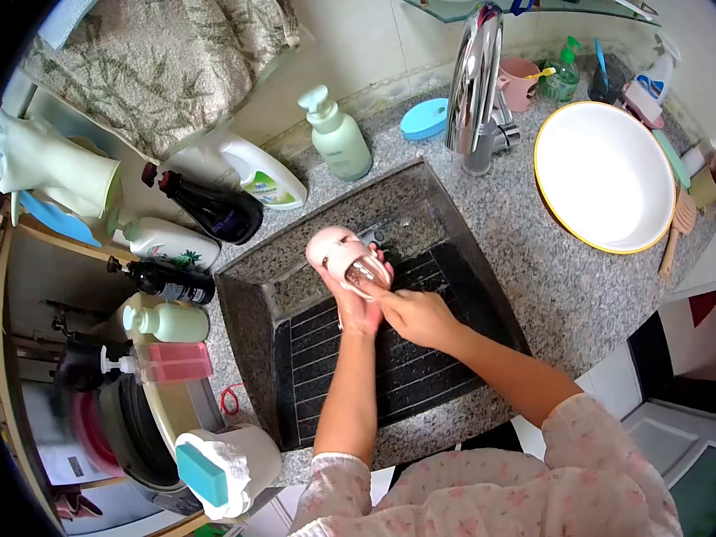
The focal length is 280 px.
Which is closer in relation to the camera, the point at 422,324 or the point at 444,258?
the point at 422,324

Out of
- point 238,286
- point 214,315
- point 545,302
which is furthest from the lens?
point 238,286

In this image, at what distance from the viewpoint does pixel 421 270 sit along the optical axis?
59.3cm

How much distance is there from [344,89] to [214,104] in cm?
22.5

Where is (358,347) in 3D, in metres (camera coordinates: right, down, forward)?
(0.000, 0.118, 0.402)

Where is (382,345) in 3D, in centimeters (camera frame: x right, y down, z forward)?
(4.7, 15.2, 52.5)

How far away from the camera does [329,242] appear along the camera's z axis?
40.5 centimetres

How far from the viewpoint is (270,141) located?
16.71 inches

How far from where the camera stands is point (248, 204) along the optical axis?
0.51 metres

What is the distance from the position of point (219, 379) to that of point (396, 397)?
0.36 m

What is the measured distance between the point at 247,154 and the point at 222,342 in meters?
0.37

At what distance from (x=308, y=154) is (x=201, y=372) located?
510 mm

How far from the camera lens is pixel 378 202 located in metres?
0.58

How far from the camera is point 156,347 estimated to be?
0.40 metres

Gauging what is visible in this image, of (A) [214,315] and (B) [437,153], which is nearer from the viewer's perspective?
(B) [437,153]

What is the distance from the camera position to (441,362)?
438mm

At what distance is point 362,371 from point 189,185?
409 millimetres

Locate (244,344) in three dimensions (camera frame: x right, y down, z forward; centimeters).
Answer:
(-24.8, 16.4, 54.6)

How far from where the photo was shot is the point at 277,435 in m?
0.47

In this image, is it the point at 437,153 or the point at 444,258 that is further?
the point at 444,258

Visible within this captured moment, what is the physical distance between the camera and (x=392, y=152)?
479 millimetres

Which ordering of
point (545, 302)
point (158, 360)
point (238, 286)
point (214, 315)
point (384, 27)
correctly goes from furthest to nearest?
point (238, 286)
point (214, 315)
point (158, 360)
point (545, 302)
point (384, 27)

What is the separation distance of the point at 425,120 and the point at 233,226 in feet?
1.32
